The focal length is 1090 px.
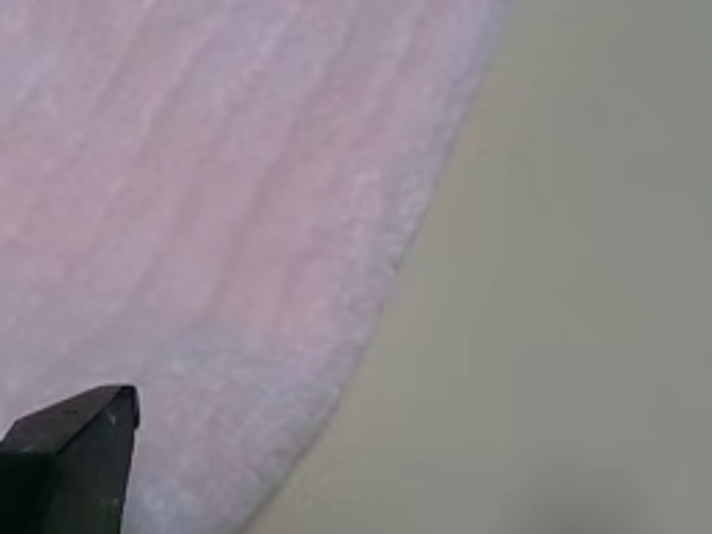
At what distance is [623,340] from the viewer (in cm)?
19.2

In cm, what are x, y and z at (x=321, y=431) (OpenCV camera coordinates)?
(-0.6, 2.8, 18.3)

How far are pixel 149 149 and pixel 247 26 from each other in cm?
3.6

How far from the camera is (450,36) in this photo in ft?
0.731

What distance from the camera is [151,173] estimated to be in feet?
0.656

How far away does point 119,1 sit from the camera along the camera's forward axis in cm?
22.3

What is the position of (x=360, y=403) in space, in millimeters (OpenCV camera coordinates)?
(1, 24, 186)

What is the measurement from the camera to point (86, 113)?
8.15 inches

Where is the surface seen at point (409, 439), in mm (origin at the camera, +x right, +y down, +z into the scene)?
(9, 29, 182)

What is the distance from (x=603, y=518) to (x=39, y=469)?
0.107 m

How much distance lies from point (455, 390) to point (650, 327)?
37 millimetres

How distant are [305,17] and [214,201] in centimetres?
4.9

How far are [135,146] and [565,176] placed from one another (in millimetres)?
83

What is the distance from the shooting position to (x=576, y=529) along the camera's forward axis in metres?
0.173

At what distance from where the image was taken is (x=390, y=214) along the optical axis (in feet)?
0.654

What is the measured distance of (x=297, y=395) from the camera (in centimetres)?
18.1

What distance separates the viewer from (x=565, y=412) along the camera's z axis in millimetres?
184

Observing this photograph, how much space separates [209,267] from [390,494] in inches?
1.99
